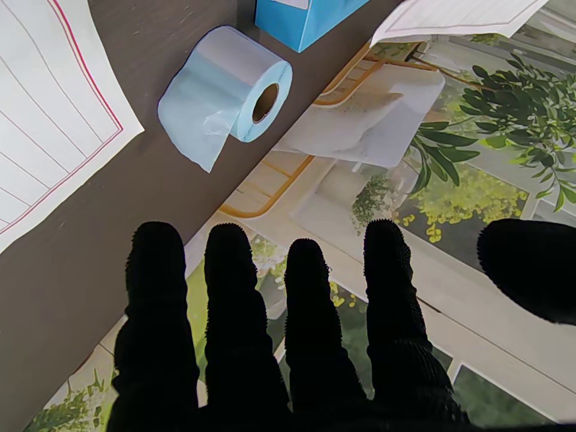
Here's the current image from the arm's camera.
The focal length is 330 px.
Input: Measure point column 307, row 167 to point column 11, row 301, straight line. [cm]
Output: Around 42.9 centimeters.
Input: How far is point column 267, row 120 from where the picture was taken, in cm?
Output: Approximately 35.6 centimeters.
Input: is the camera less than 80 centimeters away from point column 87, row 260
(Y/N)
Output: Y.
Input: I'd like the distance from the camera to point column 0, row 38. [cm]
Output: 15.1 centimeters.
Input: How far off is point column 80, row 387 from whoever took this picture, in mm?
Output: Depth: 454 millimeters.
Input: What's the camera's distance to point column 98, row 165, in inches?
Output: 10.6 inches, roughly.
